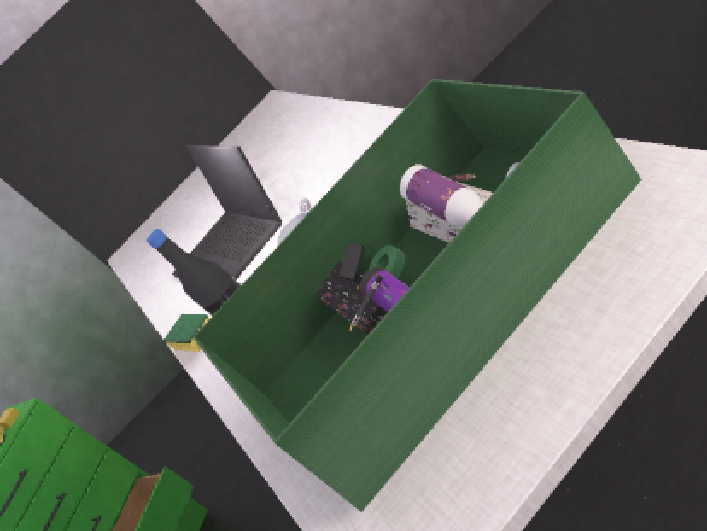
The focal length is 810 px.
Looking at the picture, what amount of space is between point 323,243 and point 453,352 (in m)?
0.401

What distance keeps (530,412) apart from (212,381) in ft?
2.481

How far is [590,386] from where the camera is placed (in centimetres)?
95.3

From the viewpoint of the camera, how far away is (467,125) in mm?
1453

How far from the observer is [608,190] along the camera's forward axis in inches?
43.91

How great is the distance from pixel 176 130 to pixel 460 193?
157.3 cm

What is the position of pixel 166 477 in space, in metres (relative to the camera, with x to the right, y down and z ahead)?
(-0.616, 0.699, 2.738)

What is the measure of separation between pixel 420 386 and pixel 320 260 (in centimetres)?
40.3

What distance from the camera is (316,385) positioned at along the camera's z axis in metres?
1.325

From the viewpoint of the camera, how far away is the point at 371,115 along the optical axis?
193.9 centimetres

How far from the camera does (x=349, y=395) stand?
1016mm

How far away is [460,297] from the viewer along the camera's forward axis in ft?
3.452

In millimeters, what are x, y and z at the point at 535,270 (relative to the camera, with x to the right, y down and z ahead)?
(247, 7, 1094)

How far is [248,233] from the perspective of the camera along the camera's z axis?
1909 millimetres

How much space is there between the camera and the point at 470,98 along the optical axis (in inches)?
52.77

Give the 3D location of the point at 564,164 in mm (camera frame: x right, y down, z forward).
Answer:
(282, -134, 1072)

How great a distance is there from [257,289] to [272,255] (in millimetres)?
62

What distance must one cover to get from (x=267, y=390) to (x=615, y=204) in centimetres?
66.3
